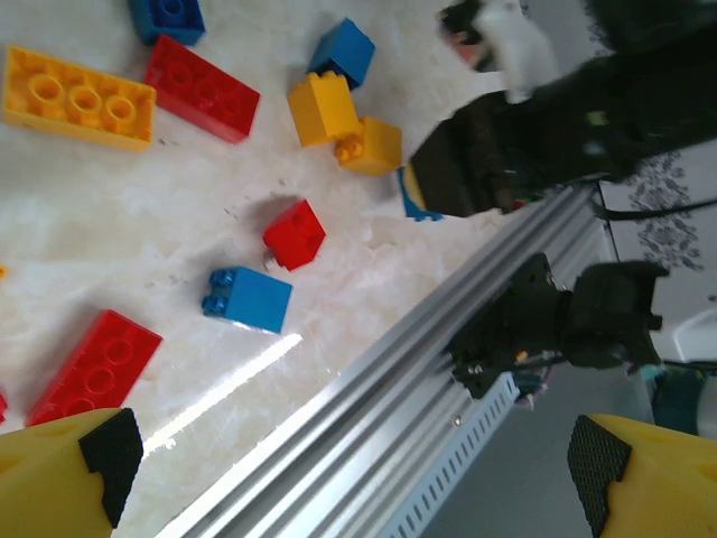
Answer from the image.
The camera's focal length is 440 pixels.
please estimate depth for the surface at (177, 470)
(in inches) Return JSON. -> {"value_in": 10}
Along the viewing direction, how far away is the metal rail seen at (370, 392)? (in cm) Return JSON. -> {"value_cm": 36}
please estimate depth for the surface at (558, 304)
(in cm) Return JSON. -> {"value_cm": 41}
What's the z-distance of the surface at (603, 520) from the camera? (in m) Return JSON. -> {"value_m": 0.08}
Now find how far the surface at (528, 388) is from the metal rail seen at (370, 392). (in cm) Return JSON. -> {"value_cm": 24}
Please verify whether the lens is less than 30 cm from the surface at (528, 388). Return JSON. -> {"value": false}
